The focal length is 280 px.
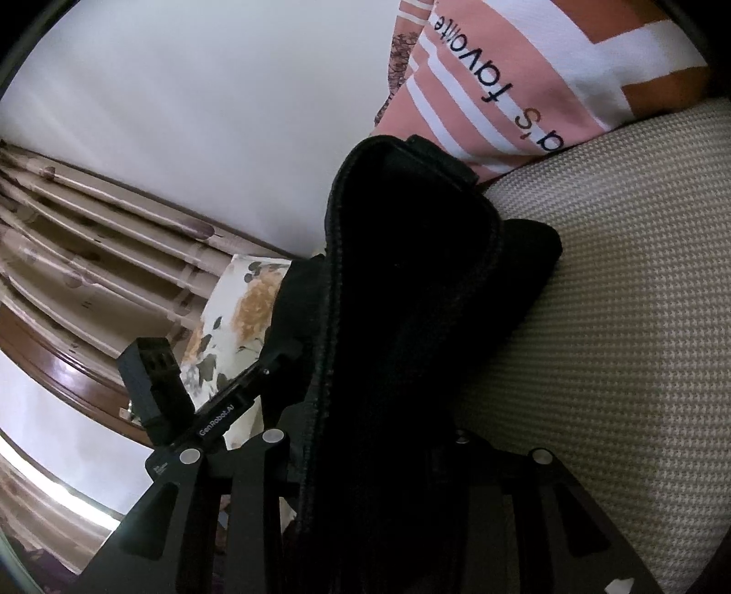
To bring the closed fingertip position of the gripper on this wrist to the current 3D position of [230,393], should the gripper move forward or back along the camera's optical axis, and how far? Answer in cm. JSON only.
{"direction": "forward", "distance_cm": 4.5}

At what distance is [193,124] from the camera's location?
1.408ft

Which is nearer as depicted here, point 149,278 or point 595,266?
point 595,266

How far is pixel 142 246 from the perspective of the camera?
74.8 centimetres

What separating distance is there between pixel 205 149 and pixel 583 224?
2.415ft

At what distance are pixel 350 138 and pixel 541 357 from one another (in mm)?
467

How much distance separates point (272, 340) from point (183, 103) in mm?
548

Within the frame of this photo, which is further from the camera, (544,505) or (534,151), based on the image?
(534,151)

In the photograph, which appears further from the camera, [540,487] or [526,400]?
[526,400]

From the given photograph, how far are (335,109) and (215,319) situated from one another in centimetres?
58.8

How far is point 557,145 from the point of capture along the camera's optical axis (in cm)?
9.8

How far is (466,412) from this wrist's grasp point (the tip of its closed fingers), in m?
0.049

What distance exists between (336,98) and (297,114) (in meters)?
0.087

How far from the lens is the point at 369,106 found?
0.344m

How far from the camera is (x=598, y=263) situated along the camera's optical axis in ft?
0.271

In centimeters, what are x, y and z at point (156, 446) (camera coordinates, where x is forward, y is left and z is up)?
(15.9, 16.9, -11.0)

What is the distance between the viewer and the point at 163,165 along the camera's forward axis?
597 millimetres

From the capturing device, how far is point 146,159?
56.4 cm

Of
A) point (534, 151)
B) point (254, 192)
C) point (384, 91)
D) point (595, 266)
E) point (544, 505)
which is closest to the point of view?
point (544, 505)

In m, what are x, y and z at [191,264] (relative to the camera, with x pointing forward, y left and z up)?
(0.844, 0.618, 0.160)

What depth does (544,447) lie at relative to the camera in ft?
0.262

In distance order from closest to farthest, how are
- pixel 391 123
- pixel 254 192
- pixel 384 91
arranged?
pixel 391 123 < pixel 384 91 < pixel 254 192

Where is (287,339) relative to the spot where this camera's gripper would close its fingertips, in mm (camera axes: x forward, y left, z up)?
(109, 70, 11)

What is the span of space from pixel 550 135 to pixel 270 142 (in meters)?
0.537

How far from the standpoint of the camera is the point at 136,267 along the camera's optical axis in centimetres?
74.8

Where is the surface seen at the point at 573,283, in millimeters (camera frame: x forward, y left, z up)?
(92, -85, 11)

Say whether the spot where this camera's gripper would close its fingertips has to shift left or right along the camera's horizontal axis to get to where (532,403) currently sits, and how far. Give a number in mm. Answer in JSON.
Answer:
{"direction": "right", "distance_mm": 65}
